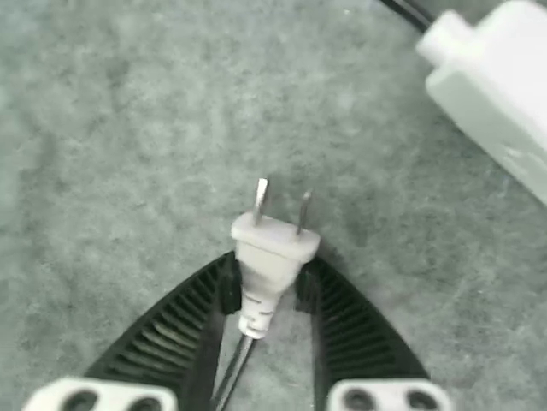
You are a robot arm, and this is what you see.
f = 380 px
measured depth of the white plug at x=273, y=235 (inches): 4.2
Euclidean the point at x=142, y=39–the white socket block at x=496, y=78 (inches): 3.7
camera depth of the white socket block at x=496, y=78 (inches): 3.0
